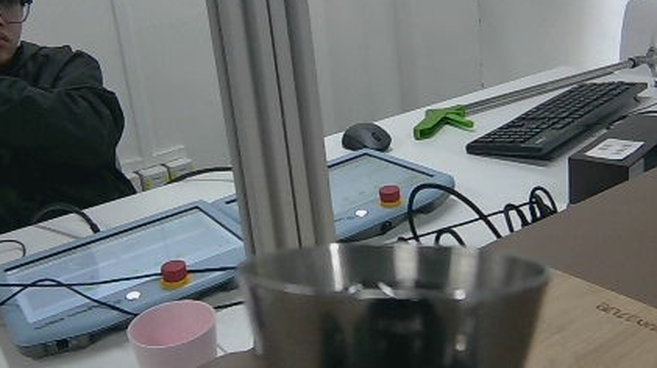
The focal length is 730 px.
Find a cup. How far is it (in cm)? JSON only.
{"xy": [174, 337], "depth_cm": 65.4}
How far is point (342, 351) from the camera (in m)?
0.13
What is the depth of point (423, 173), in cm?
105.9
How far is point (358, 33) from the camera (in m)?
2.81
